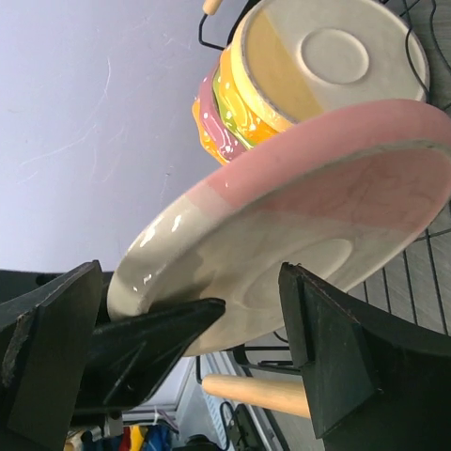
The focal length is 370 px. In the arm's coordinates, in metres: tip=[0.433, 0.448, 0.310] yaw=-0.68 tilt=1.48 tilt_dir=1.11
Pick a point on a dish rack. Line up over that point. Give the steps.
Dish rack: at (439, 286)
Spot straight below the gripper: (190, 269)
Offset right in the image ≈ -0.076 m (measured parallel to the ground, though from here the point appears right of the landing spot)
Offset up in the image ≈ 0.050 m (measured parallel to the ground, though from here the point appears below the landing spot)
Image right, in the arm's axes = (cos(yaw), sin(yaw)) = (cos(-0.68), sin(-0.68)) = (0.778, -0.629)
Image up, in the arm's axes = (-sin(yaw), cos(yaw)) = (0.629, 0.778)
Move = offset right · image right + offset up · image up = -0.076 · (0.778, -0.629) + 0.050 · (0.629, 0.778) = (-0.028, 0.087) m
New position = tip + move = (0.433, 0.448) + (-0.028, 0.087) = (0.405, 0.535) m
Length of the move = √((-0.028)² + 0.087²) = 0.091 m
Lined up before the move (within 0.02 m)? 0.091 ≥ 0.02, so no
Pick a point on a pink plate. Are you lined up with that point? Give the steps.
Pink plate: at (331, 196)
Spot straight below the gripper: (190, 269)
Offset right in the image ≈ 0.031 m
Offset up in the image ≈ 0.030 m
Image right, in the arm's axes = (cos(yaw), sin(yaw)) = (cos(-0.68), sin(-0.68)) = (0.778, -0.629)
Image up, in the arm's axes = (-sin(yaw), cos(yaw)) = (0.629, 0.778)
Move = offset right · image right + offset up · image up = 0.031 · (0.778, -0.629) + 0.030 · (0.629, 0.778) = (0.043, 0.004) m
New position = tip + move = (0.433, 0.448) + (0.043, 0.004) = (0.476, 0.452) m
Length of the move = √(0.043² + 0.004²) = 0.043 m
Lined up (within 0.02 m)? 0.043 ≥ 0.02, so no
